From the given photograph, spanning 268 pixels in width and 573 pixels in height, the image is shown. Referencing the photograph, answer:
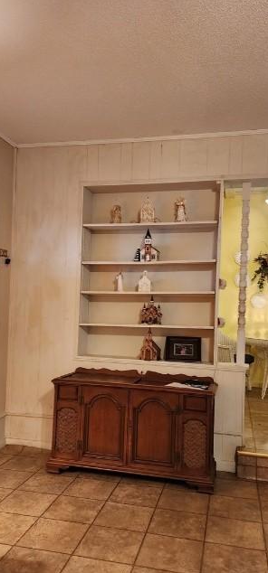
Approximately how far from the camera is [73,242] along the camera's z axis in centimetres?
401

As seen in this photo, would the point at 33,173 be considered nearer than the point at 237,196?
Yes

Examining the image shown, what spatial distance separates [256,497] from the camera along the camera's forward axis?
3098 mm

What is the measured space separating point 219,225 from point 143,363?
139cm

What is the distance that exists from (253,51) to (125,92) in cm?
93

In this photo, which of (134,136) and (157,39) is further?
(134,136)

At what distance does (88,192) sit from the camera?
4.13m

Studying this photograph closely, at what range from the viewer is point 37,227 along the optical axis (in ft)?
13.5

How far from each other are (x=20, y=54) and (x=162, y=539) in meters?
3.09

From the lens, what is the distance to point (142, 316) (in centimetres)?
394

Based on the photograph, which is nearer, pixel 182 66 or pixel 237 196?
pixel 182 66

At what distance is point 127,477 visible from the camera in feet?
11.1

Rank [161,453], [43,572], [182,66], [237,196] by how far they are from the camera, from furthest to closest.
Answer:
[237,196], [161,453], [182,66], [43,572]

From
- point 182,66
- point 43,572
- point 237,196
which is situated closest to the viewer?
point 43,572

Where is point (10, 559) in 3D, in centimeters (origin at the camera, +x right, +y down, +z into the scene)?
(-66, 147, 222)

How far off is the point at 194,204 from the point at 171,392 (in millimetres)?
1772

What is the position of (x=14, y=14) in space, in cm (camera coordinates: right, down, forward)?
(-65, -146, 233)

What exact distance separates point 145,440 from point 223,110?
8.67 feet

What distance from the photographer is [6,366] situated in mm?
4095

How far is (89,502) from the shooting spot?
2918mm

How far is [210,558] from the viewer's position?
232cm

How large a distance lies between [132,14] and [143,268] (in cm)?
219

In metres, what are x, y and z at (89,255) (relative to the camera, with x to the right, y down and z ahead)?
(-0.44, -0.31, 4.19)
